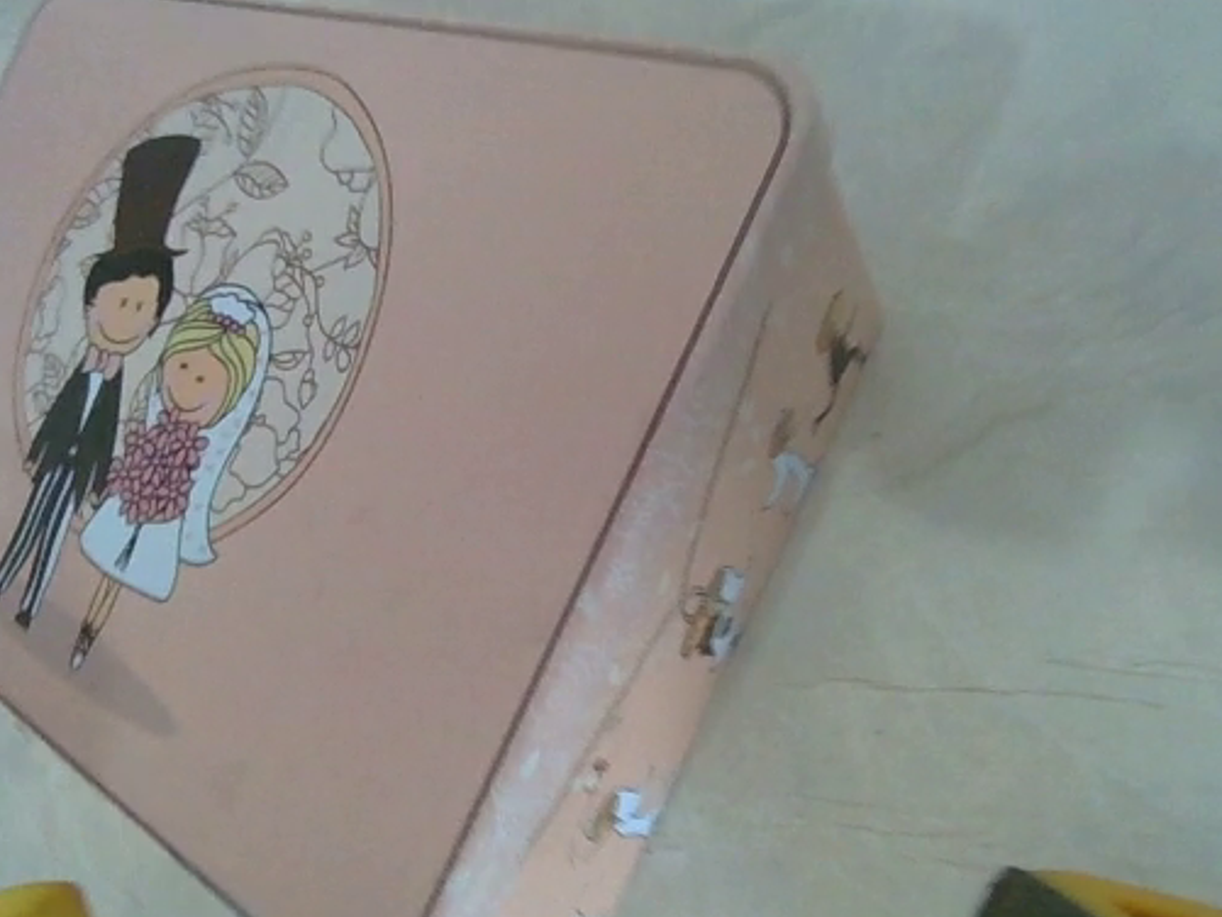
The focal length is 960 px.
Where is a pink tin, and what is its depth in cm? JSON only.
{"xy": [347, 423], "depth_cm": 18.8}
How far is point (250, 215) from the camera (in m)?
0.212
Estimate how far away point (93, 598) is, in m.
0.215
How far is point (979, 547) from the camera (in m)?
0.208
